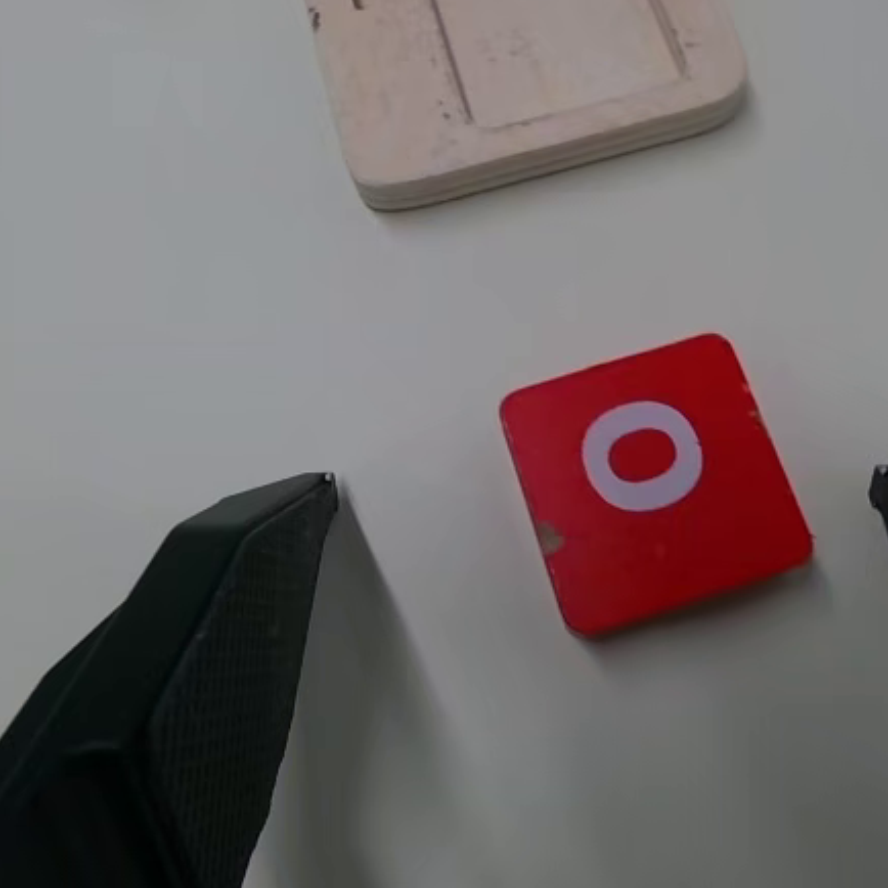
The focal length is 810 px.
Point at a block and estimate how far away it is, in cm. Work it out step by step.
Position in the image: (655, 479)
Edge pixels: (614, 362), (695, 602)
Size in pixels = √((695 − 614)² + (602 − 362)²) = 253 px
Physical size ≈ 3.0 cm
Distance = focal length × physical size ÷ size in pixels = 810 × 3.0 ÷ 253 = 9.6 cm
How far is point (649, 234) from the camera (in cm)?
11.6
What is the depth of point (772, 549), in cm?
9.2
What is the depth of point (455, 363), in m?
0.109
